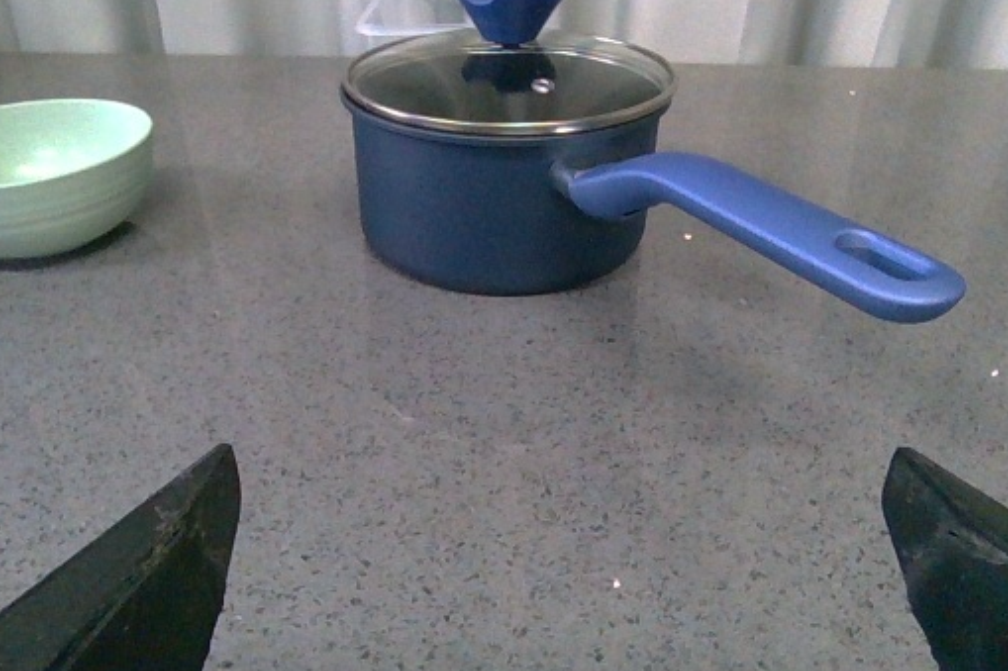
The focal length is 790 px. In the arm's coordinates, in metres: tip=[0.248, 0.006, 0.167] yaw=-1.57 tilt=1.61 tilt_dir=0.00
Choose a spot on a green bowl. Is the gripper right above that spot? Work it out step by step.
Green bowl: at (6, 196)
Where the gripper would land: below the picture
Offset right in the picture ~ -0.236 m
Offset up in the picture ~ 0.272 m
Picture right, in the arm's axes = (cos(yaw), sin(yaw)) = (cos(-1.57), sin(-1.57)) = (0.001, -1.000)
Picture up, in the arm's axes = (-sin(yaw), cos(yaw)) = (1.000, 0.001)
Move = offset right * picture right + offset up * picture up = -0.236 * (0.001, -1.000) + 0.272 * (1.000, 0.001) = (0.272, 0.236) m
Goal = tip + move = (0.248, 0.006) + (0.272, 0.236) = (0.520, 0.242) m
Distance to move = sqrt(0.272**2 + 0.236**2) = 0.360 m
Lined up (within 0.02 m)? 0.360 >= 0.02, so no
